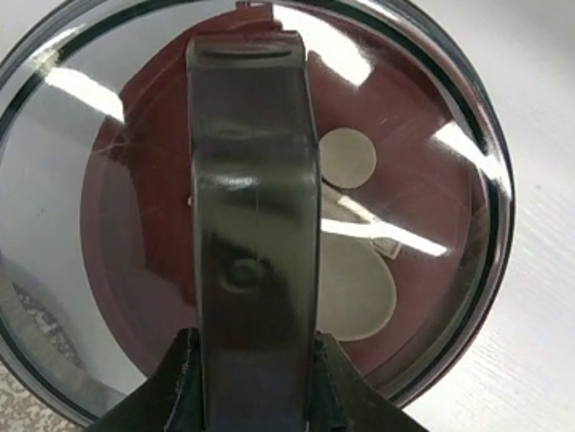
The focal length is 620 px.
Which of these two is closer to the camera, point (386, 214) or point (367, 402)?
point (367, 402)

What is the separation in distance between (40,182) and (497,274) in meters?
0.122

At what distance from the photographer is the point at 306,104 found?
0.119 metres

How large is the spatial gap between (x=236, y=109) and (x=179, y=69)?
0.044 meters

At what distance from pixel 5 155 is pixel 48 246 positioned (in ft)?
0.083

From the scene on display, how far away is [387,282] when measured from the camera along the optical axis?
6.99 inches

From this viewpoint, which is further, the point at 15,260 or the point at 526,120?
the point at 526,120

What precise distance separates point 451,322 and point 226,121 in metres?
0.097

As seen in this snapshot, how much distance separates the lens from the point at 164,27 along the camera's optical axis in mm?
146

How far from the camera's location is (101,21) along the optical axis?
0.141 m

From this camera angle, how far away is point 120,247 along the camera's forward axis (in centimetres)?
17.0

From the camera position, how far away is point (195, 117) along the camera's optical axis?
11.6 cm

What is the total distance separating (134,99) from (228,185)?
5.9 centimetres

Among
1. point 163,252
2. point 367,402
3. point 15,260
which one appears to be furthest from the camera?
point 163,252

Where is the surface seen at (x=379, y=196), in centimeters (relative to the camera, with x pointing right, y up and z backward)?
(2.4, 0.5, -16.7)

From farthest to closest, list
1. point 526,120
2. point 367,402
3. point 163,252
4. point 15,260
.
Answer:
point 526,120 → point 163,252 → point 15,260 → point 367,402

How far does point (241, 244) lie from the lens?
11.2cm

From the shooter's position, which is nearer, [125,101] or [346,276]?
[125,101]

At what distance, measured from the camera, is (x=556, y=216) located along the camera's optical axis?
18.40 inches

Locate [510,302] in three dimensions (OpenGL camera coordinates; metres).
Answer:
(0.165, -0.064, -0.458)

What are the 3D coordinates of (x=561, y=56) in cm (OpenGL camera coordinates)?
(20.5, 11.8, -47.7)

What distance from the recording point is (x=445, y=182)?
16.5 centimetres

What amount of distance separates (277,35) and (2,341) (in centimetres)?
9.9
